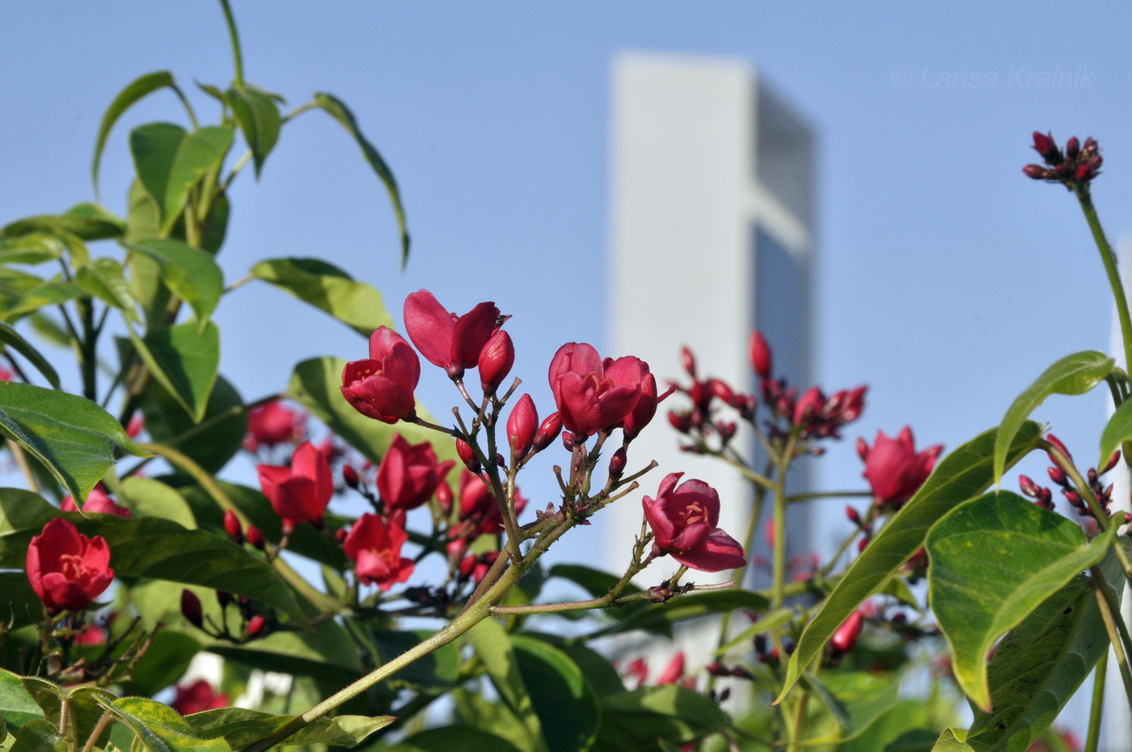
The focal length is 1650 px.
1. Please give distance of the green leaf @ (906, 537) from the spot at (349, 620). Measure in cm.
Best guess: 19.6 cm.
2. Tell me how far into the scene the green leaf @ (906, 537) sits, measured from the camera. Measure in cm.
Roughly 40.6 cm.
3. Judging from the image, how far is the red flower @ (690, 525) from the spot at (984, 602), in cm?
Around 6.8 cm, point to point.
4. Straight-line distance, the spot at (390, 560) to the spot at (115, 492), in cm?
Approximately 9.1 cm.
5. In this image, which is closer: the red flower @ (690, 525) or the spot at (390, 560)?
Going with the red flower @ (690, 525).
6. What's the range from the camera to the spot at (349, 620), in cm?
It's 52.3 cm away.
7. Between the spot at (984, 602) and the spot at (115, 492), which is at greater depth?
The spot at (115, 492).
